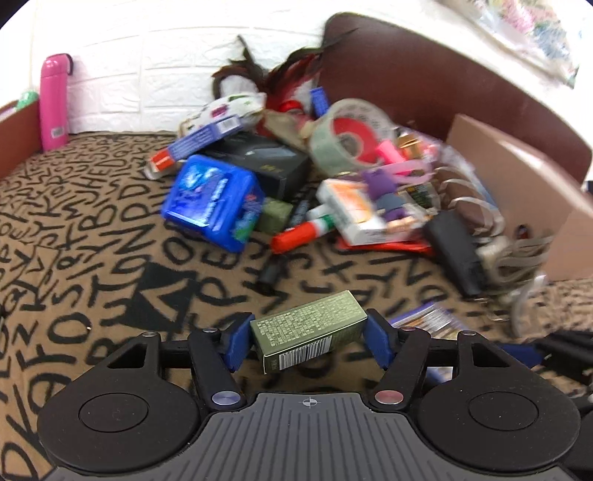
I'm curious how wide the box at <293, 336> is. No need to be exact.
1 inch
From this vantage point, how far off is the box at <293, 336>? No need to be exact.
5 inches
